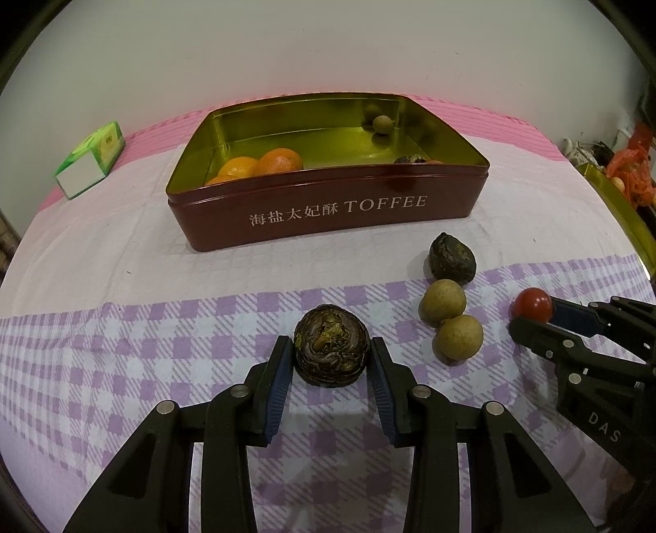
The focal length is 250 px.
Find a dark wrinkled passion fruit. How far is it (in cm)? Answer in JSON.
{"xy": [331, 341], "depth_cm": 10.7}
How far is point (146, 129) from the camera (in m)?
0.34
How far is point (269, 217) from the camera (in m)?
0.15
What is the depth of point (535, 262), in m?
0.16
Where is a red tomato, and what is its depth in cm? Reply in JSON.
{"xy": [534, 304], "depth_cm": 11.8}
